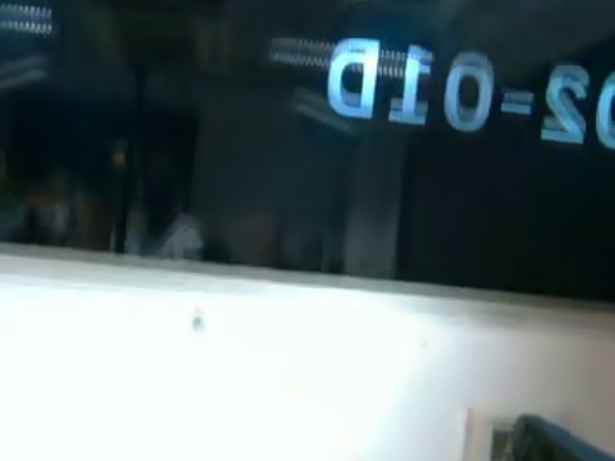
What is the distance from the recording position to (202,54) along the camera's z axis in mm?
659

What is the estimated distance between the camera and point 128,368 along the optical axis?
0.646 meters

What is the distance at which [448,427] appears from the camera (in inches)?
28.06

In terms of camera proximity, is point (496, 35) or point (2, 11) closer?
point (2, 11)

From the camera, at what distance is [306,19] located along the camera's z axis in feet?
2.238

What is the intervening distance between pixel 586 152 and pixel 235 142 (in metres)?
0.440

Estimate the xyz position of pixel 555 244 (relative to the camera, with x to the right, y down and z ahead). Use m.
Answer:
(0.305, 0.018, 0.744)

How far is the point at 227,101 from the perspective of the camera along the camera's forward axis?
666 millimetres

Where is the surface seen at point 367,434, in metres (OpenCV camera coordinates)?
(0.070, 0.249, 0.695)

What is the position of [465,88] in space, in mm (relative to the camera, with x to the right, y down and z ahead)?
(191, -174, 721)

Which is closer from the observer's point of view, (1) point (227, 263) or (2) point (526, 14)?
(1) point (227, 263)

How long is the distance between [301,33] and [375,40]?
0.300 feet

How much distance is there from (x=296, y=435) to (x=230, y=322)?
0.524 feet

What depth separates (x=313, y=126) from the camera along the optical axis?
0.686 meters

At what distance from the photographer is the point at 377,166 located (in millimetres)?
702

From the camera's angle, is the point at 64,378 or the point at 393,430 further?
the point at 393,430

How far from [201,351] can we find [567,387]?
458 mm

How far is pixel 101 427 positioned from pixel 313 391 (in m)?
0.259

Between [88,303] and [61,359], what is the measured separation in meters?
0.075

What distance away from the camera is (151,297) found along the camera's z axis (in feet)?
2.145

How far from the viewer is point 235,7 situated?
66.6 centimetres
